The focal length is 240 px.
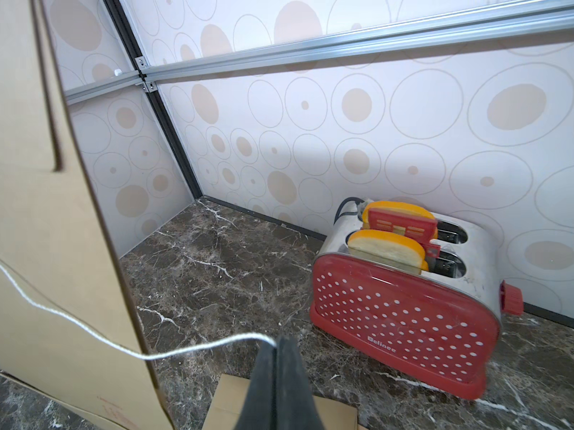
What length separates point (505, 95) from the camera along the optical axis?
33.8 centimetres

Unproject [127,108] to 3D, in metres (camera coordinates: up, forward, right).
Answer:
(0.311, 0.727, -0.497)

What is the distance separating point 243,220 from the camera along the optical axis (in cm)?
78.2

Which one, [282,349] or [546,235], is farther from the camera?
[546,235]

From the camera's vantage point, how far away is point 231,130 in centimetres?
68.7

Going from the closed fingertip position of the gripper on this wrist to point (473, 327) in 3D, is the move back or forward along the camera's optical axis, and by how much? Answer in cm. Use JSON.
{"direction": "forward", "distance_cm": 19.3}

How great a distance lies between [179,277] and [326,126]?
20.39 inches

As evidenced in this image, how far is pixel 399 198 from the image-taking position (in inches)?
20.41

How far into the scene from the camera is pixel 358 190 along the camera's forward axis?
0.56 meters

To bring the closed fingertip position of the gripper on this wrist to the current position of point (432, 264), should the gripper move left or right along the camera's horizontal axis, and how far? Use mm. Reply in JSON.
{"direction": "right", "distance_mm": 196}

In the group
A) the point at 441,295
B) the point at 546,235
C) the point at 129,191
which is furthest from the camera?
the point at 129,191

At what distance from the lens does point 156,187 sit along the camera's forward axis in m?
0.86

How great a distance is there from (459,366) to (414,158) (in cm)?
31.2

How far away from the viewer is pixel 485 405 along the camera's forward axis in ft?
1.19

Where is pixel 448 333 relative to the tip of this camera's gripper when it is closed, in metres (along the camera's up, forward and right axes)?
(-0.087, 0.213, 0.204)

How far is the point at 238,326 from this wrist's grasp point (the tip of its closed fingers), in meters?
0.46

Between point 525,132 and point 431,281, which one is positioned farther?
point 525,132

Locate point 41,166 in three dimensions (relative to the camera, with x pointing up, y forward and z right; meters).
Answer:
(0.014, 0.073, -0.077)

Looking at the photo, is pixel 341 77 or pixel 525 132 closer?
pixel 525 132

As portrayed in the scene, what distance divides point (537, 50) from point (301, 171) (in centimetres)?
43.1

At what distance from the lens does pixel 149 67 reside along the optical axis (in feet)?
2.29

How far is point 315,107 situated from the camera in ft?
1.66

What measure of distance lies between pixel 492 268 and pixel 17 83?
44.0 cm

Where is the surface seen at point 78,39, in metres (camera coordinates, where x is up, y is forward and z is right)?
(0.425, 0.602, -0.545)

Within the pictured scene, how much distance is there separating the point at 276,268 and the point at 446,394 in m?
0.38

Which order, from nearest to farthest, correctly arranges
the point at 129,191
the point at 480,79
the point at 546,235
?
the point at 480,79
the point at 546,235
the point at 129,191

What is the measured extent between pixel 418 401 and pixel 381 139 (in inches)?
16.26
